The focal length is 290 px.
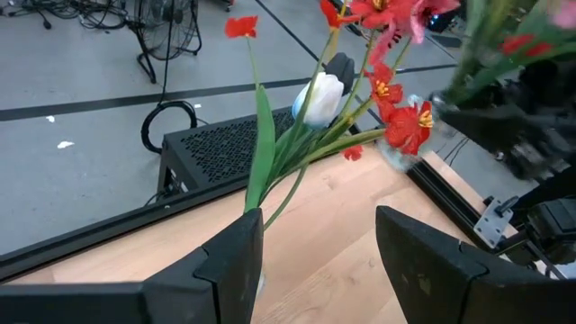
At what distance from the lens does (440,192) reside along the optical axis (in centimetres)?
62.9

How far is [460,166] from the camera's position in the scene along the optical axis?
8.158ft

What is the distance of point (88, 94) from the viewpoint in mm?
1517

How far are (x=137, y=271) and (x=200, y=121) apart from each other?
147.1cm

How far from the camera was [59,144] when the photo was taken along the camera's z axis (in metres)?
1.275

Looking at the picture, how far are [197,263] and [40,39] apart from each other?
222.6 cm

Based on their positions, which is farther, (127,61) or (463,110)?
(127,61)

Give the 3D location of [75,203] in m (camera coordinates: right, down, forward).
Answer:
(-0.849, 0.154, 1.137)

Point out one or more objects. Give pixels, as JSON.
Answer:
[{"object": "white tulip bud", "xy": [319, 97]}]

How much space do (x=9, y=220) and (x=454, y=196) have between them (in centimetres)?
141.2

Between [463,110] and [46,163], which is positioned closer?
[463,110]

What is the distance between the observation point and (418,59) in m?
3.944

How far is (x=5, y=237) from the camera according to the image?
98.6 centimetres

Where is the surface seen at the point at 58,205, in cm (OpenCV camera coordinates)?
(-89.3, 15.8, 111.1)

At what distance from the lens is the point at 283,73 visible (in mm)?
2384

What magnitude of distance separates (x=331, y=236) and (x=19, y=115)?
156.1cm

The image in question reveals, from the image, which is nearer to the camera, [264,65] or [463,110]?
[463,110]

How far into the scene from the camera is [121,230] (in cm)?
33.0
